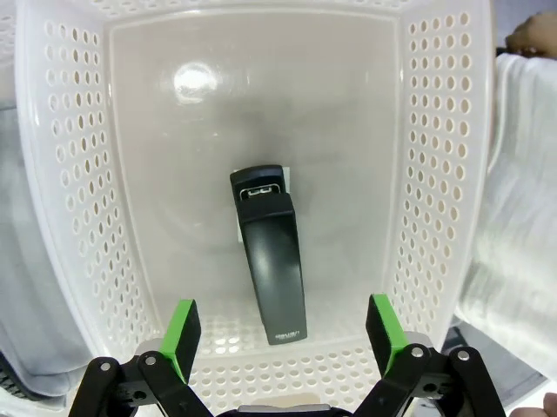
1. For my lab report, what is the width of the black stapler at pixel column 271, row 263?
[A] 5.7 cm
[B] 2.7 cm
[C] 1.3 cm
B
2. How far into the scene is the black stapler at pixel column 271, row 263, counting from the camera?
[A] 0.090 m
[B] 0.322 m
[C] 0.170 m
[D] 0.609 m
C
